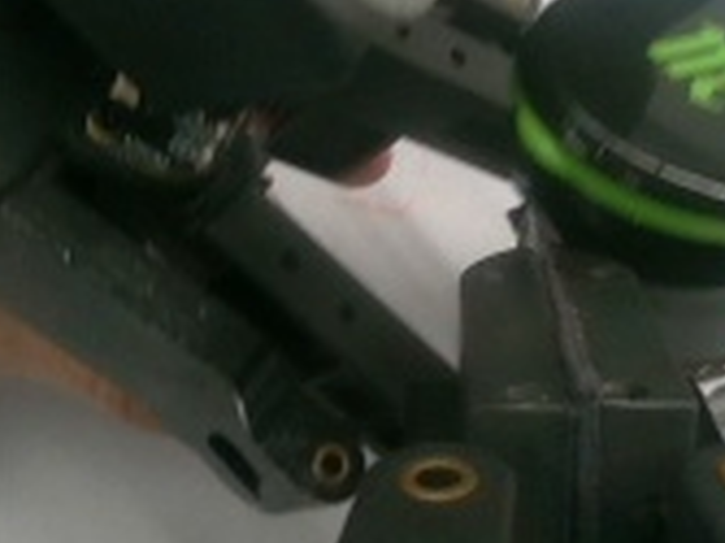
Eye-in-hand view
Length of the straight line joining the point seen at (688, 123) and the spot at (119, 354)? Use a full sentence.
The direct distance between the point seen at (688, 123) and the spot at (119, 354) works out to 6.1 cm.
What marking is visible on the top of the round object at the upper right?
A bright green marking is visible on its dark top.
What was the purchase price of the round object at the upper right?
The price of the round object cannot be determined from the photo.
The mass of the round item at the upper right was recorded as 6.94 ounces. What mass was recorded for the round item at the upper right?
6.94 ounces
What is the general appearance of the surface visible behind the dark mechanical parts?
A plain, whitish-grey surface
